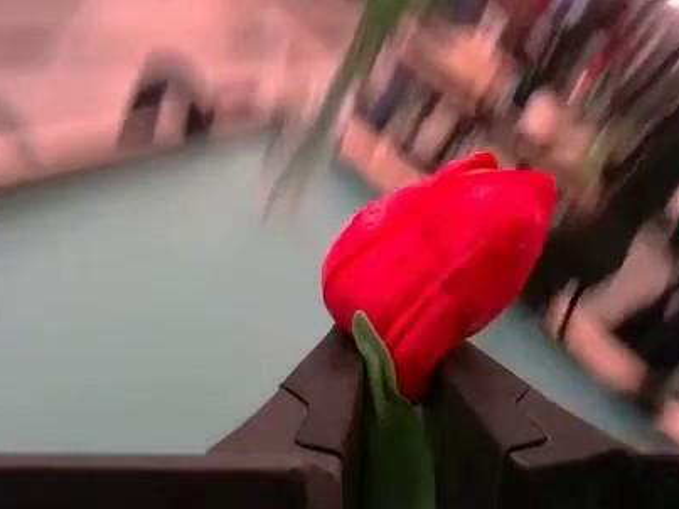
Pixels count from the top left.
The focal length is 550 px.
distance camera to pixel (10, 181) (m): 0.369
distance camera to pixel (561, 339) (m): 0.647
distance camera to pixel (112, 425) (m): 0.295
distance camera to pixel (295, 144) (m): 0.508
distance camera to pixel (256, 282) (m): 0.439
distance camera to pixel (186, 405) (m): 0.329
